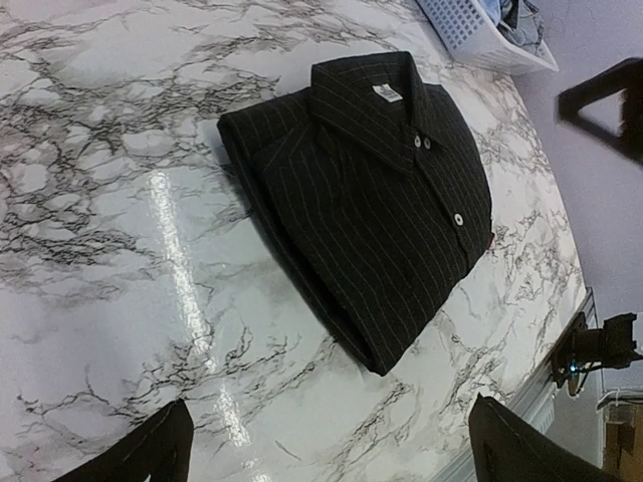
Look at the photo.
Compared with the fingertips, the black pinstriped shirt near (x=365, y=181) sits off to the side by 2.8 centimeters to the right.
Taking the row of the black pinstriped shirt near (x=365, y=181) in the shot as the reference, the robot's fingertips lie below it.
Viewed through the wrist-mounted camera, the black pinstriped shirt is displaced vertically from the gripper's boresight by 2.4 centimeters up.
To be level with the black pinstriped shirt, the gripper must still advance 20.4 centimeters.
